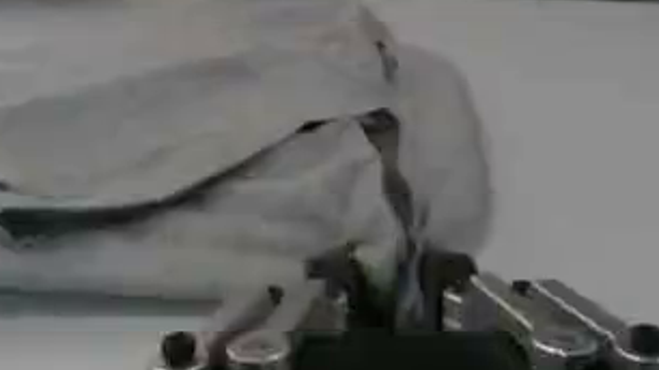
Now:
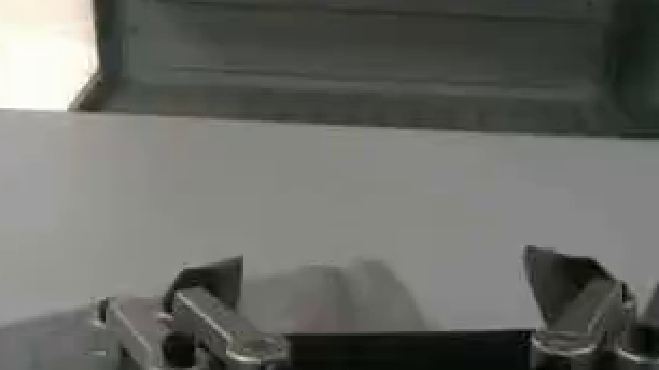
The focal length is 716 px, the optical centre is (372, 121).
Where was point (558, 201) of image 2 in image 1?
[480, 19]
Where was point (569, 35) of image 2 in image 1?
hidden
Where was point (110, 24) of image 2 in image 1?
hidden
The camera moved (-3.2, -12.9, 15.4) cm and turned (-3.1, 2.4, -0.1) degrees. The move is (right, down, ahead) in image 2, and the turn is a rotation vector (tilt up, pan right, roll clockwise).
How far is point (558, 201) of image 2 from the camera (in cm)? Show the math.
In image 1: (480, 19)
Lens distortion: small
Corrected for the turn = (480, 19) rotated by (3.1, -2.4, 0.1) degrees = (451, -20)
Shift in y = -20 - 201 = -221 px
Pixels from centre = -20 - 121 = -141 px
Depth = (focal length * move down - pixels from centre * move ahead) / shift = (716 * (-12.9) - (-141) * 15.4) / (-221) = (-9236.4 - (-2171.4)) / (-221) = -7065 / (-221) = 32.0 cm
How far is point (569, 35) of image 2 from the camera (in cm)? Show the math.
In image 1: hidden, so can't triangulate
Depth by eye ~ 127.7 cm
